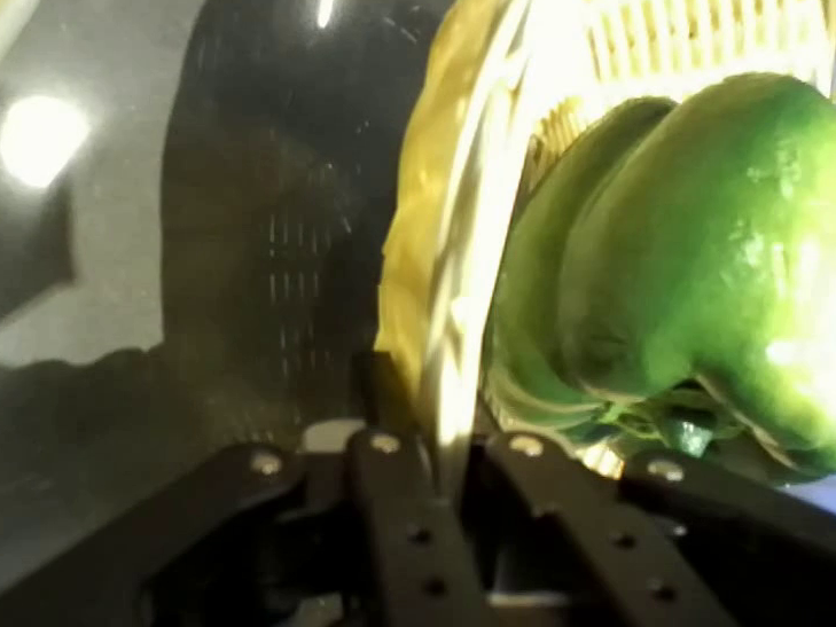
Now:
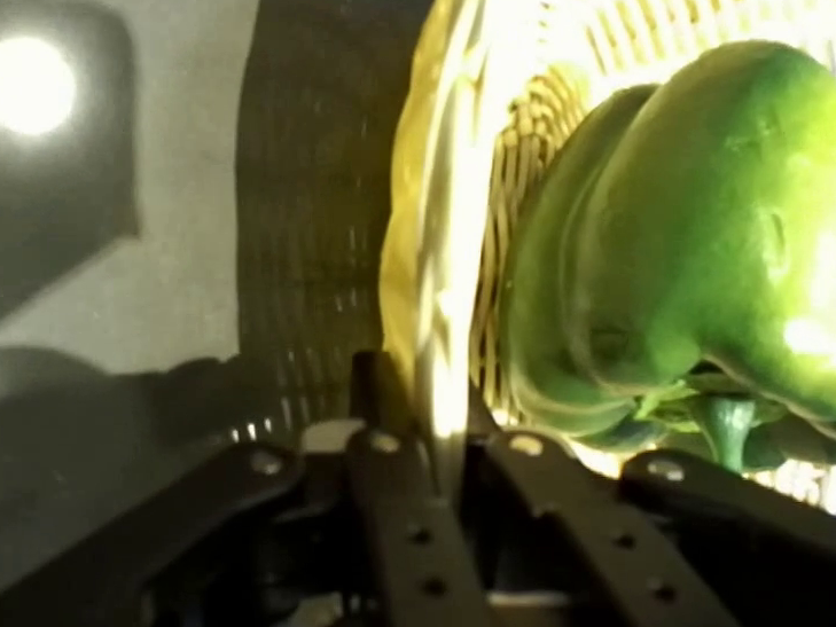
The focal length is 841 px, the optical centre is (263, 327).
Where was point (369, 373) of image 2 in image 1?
on the gripper
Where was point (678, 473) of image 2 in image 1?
on the gripper
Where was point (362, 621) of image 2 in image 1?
on the gripper
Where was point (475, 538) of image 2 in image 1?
on the gripper
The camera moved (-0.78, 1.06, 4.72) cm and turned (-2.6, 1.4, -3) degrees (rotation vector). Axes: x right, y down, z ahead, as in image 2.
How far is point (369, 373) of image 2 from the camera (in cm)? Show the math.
Same point in image 1: it moves with the camera, so can't triangulate
Estimated depth ≈ 15.7 cm
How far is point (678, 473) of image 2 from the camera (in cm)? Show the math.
Same point in image 1: it moves with the camera, so can't triangulate
Estimated depth ≈ 11.9 cm
